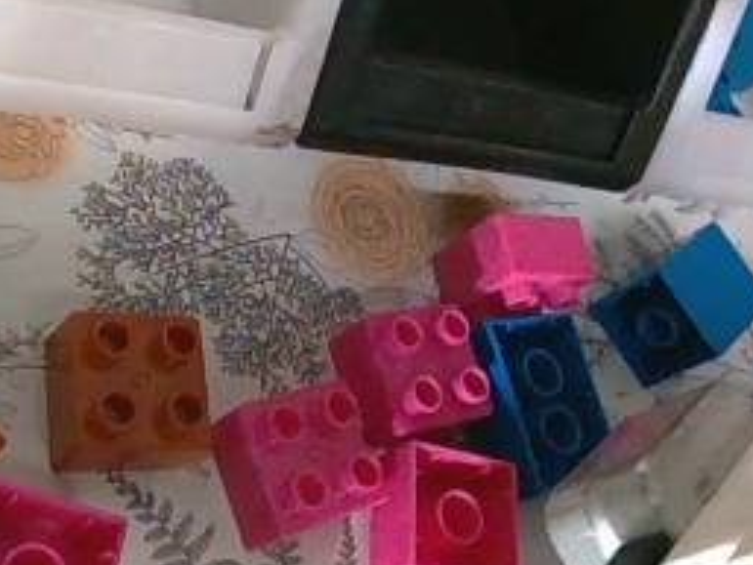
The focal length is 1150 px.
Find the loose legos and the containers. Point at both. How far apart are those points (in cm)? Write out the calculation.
Loose legos: at (329, 440), depth ≈ 27.1 cm
Containers: at (65, 48), depth ≈ 25.8 cm
Difference in the image plane ≈ 10.9 cm
Depth difference = 27.1 − 25.8 = 1.3 cm
Total distance = √(difference in the image plane² + depth difference²) = √(10.9² + 1.3²) = 11.0 cm
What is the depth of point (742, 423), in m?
0.181
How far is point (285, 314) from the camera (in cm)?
30.4
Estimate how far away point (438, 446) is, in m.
0.279
